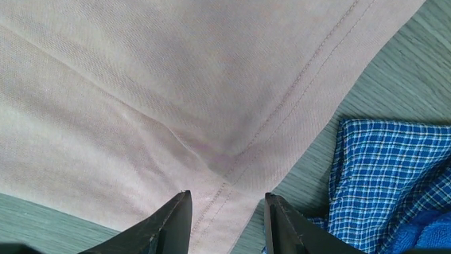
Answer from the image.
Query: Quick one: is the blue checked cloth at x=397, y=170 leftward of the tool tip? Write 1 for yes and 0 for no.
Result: 0
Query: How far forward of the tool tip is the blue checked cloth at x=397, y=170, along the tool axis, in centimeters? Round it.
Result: 4cm
